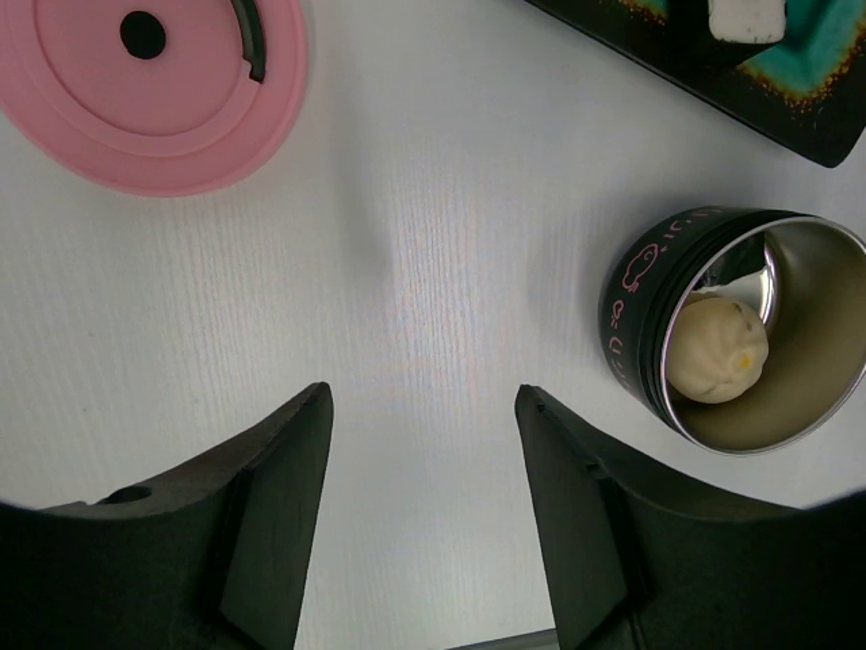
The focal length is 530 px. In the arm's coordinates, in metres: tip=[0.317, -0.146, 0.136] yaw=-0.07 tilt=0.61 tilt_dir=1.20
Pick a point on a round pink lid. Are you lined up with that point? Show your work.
Round pink lid: at (157, 98)
Spot straight below the gripper: (381, 299)
Error right in the image ~ -0.091 m
Error up in the image ~ 0.090 m
Image right, in the arm's axes = (cos(yaw), sin(yaw)) = (cos(-0.07), sin(-0.07)) = (0.998, -0.070)
Image up, in the arm's axes = (-sin(yaw), cos(yaw)) = (0.070, 0.998)
Move = error right * image right + error up * image up = -0.091 * (0.998, -0.070) + 0.090 * (0.070, 0.998) = (-0.085, 0.096) m
Goal = tip + move = (0.317, -0.146) + (-0.085, 0.096) = (0.232, -0.050) m
Distance to move = sqrt((-0.085)**2 + 0.096**2) = 0.128 m
Lined up (within 0.02 m)? 0.128 >= 0.02, so no
